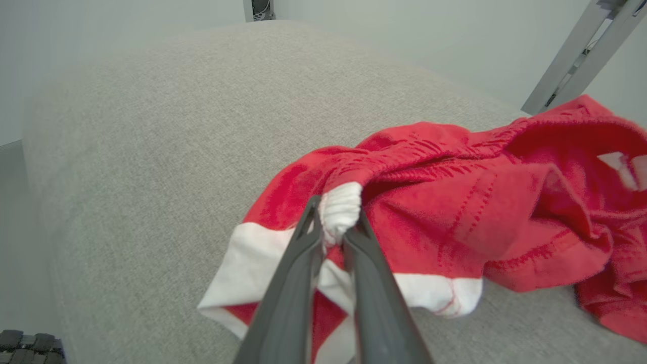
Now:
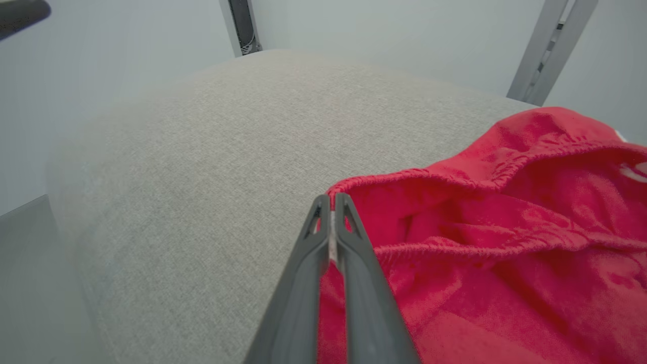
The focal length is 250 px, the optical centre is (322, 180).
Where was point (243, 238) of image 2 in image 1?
[228, 224]
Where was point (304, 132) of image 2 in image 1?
[311, 115]
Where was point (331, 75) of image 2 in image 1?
[347, 58]
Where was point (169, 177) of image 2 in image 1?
[154, 142]
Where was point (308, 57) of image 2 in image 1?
[325, 34]
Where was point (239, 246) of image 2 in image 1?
[223, 233]
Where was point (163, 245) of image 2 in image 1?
[137, 218]
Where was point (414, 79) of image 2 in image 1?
[434, 76]
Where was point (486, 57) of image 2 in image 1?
[507, 67]
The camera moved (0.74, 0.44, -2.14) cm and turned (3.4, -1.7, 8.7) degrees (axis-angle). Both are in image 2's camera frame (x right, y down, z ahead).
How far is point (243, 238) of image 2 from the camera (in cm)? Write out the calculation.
In image 1: (228, 224)
Lens distortion: small
Corrected for the turn = (228, 224) rotated by (-3.4, 1.7, -8.7) degrees = (244, 252)
Shift in y = 252 - 238 = 14 px
Pixels from centre = 252 - 180 = 72 px
Depth = (focal length × move down - pixels from centre × move ahead) / shift = (250 × 0.44 - 72 × (-2.14)) / 14 = (110 - (-154.08)) / 14 = 264.08 / 14 = 18.9 cm
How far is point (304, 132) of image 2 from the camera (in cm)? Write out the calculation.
In image 1: (311, 115)
Lens distortion: small
Corrected for the turn = (311, 115) rotated by (-3.4, 1.7, -8.7) degrees = (310, 132)
Shift in x = 310 - 304 = 6 px, too small to triangulate
Depth by eye ≈ 26.7 cm
